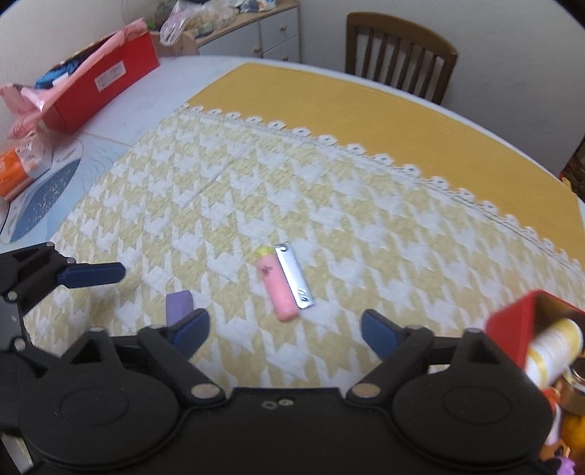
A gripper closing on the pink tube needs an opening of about 1.7 centimetres.
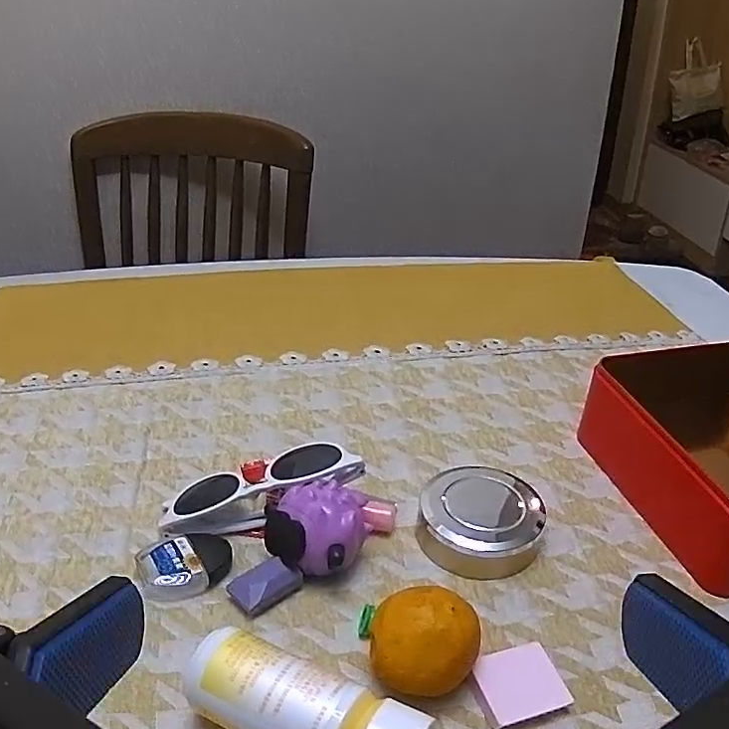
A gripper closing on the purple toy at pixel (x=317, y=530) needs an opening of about 5.4 centimetres.
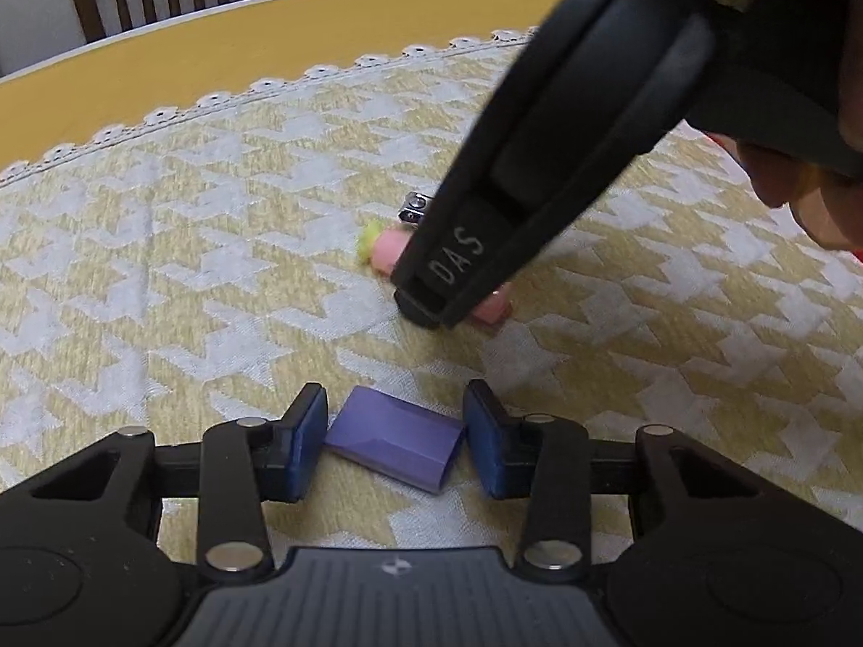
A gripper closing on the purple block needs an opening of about 2.2 centimetres.
